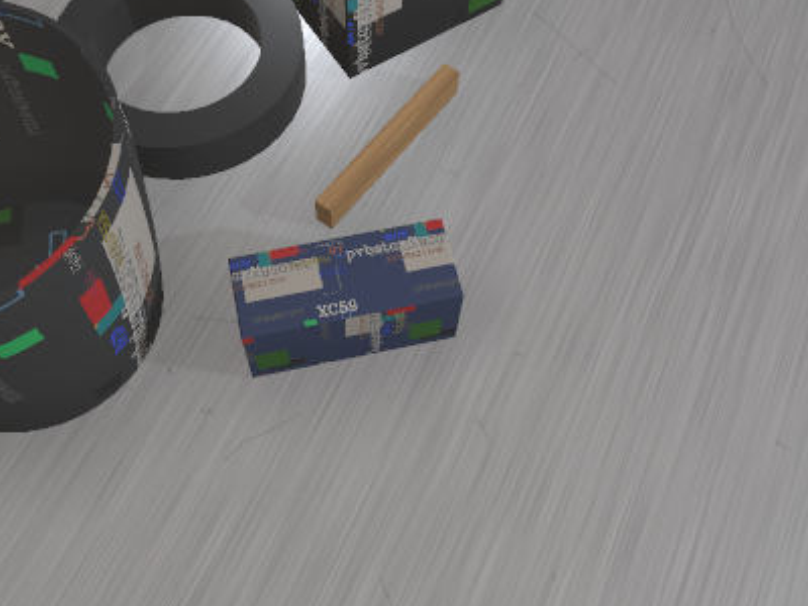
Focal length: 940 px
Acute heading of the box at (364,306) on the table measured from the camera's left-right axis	13°
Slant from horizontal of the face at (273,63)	0°
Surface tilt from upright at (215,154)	0°
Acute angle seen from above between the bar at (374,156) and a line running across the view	53°
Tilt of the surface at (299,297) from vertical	90°
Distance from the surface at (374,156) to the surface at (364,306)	9 centimeters
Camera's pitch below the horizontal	65°
